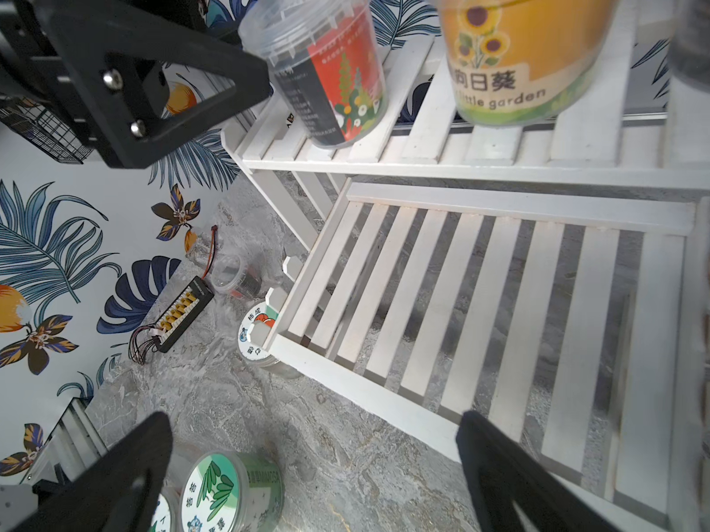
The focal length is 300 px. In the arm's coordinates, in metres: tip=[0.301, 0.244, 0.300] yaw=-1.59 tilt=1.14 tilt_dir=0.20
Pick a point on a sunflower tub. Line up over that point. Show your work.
Sunflower tub: at (522, 47)
Spot straight below the gripper: (437, 475)
Offset right in the image ≈ 0.090 m
Offset up in the image ≈ 0.102 m
Image right, in the arm's axes = (cos(yaw), sin(yaw)) = (cos(-1.59), sin(-1.59)) = (-0.019, -1.000)
Image up, in the arm's axes = (-sin(yaw), cos(yaw)) = (1.000, -0.019)
Move = offset right × image right + offset up × image up = 0.090 × (-0.019, -1.000) + 0.102 × (1.000, -0.019) = (0.100, -0.092) m
Goal = tip + move = (0.301, 0.244) + (0.100, -0.092) = (0.401, 0.152) m
Length of the move = √(0.100² + (-0.092)²) = 0.136 m
Lined up to begin with (within 0.02 m)? 0.136 ≥ 0.02, so no
